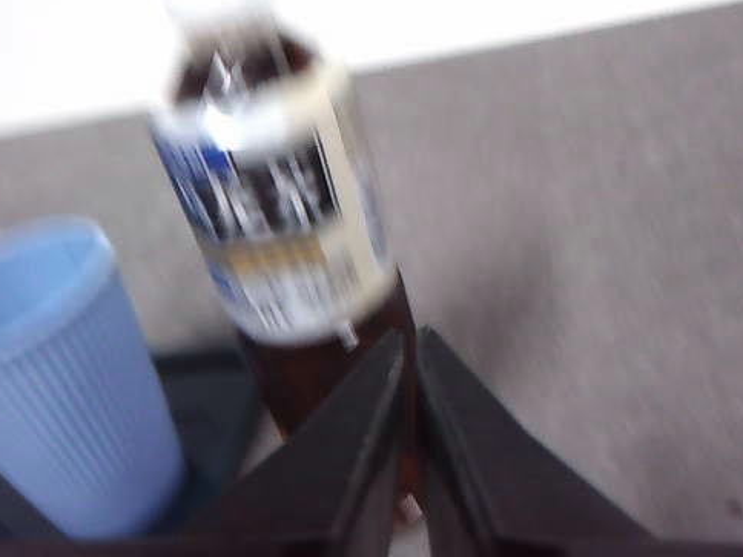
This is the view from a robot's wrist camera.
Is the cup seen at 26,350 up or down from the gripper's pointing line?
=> down
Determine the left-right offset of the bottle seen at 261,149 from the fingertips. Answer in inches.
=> 1.5 in to the left
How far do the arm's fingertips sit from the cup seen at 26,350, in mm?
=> approximately 171 mm
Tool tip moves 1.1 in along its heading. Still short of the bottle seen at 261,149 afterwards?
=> yes
